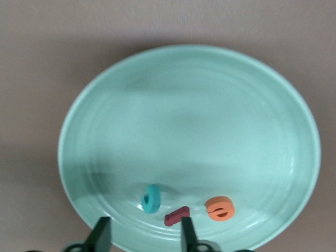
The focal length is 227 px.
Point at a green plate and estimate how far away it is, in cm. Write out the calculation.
Location: (217, 105)
Edges: (60, 175), (317, 129)
Apparent size = √((317 − 60)² + (175 − 129)²) = 261 px
Actual size ≈ 19.1 cm
Depth = focal length × actual size ÷ apparent size = 227 × 19.1 ÷ 261 = 16.6 cm
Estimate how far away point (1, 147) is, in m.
0.206
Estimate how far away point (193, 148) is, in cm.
18.8
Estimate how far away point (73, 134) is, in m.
0.172
